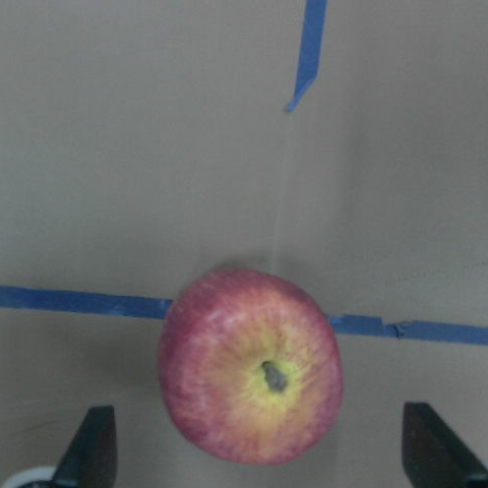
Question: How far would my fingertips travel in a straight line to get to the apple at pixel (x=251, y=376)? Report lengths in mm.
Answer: Approximately 13 mm.

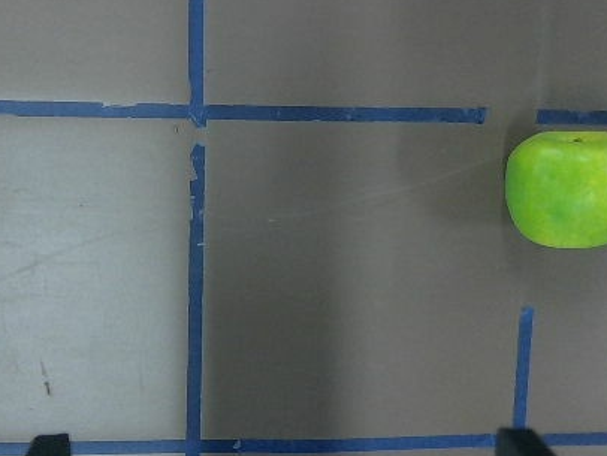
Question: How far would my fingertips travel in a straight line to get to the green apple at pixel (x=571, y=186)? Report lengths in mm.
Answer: Approximately 329 mm.

